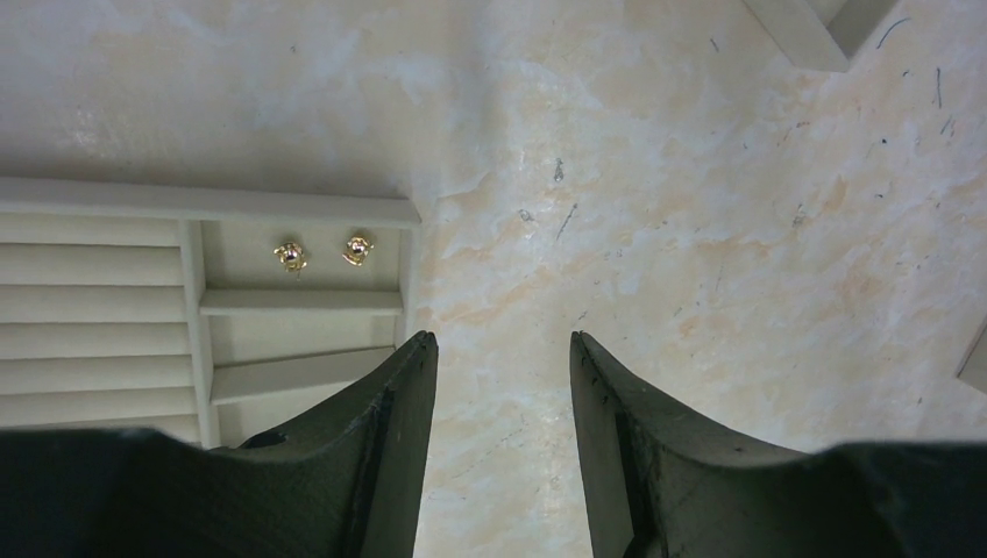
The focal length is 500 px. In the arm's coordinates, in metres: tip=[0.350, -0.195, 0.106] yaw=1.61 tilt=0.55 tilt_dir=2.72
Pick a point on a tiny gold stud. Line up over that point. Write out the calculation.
Tiny gold stud: pixel (357, 247)
Spot straight below the gripper: (448, 249)
Offset right in the picture ≈ -0.040 m
Offset up in the picture ≈ 0.007 m
Picture right, in the arm's axes = (cos(yaw), sin(yaw)) = (cos(1.61), sin(1.61)) = (-0.039, 0.999)
Picture up, in the arm's axes = (-sin(yaw), cos(yaw)) = (-0.999, -0.039)
Move = offset right × picture right + offset up × picture up = -0.040 × (-0.039, 0.999) + 0.007 × (-0.999, -0.039) = (-0.005, -0.040) m
Goal = tip + move = (0.350, -0.195) + (-0.005, -0.040) = (0.345, -0.235) m
Distance to move = √((-0.005)² + (-0.040)²) = 0.040 m
Lined up already (within 0.02 m)? 0.040 ≥ 0.02, so no
